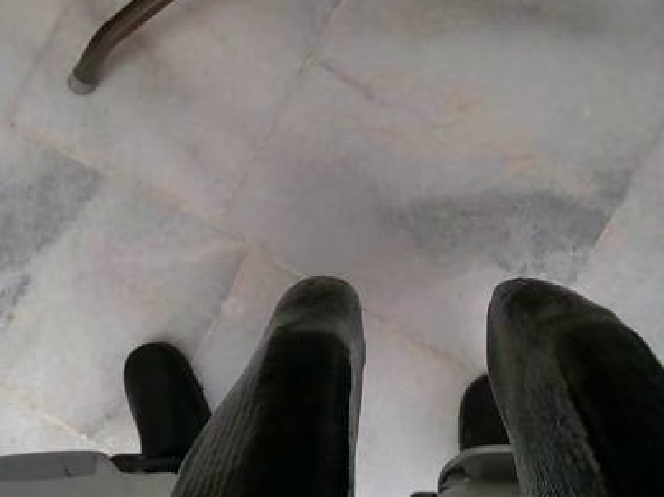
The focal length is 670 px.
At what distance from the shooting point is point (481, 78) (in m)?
0.638

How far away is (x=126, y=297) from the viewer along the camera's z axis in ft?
2.245

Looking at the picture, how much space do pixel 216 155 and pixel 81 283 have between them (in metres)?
0.196

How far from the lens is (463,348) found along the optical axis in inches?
24.30

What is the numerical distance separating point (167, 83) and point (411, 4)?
26.2cm

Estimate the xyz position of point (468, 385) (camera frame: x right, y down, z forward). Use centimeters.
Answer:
(12.6, 12.7, 61.4)

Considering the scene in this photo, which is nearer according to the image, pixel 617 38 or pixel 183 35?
pixel 617 38

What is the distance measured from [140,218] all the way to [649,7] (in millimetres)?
532

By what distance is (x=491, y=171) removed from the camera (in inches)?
24.73

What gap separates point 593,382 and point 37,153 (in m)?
0.747

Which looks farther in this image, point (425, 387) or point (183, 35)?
point (183, 35)

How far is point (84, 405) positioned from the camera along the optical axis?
68.2 centimetres

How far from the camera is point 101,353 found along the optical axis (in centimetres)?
68.3

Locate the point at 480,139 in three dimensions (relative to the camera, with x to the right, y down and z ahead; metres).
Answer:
(0.140, -0.104, 0.634)

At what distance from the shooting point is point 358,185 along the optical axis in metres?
0.650

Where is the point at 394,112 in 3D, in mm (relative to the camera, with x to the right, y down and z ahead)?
(61, -132, 650)

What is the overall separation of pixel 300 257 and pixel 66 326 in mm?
260

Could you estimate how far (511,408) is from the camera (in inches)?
3.46

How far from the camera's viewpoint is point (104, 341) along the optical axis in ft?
2.243

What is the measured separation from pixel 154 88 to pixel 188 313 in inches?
9.44
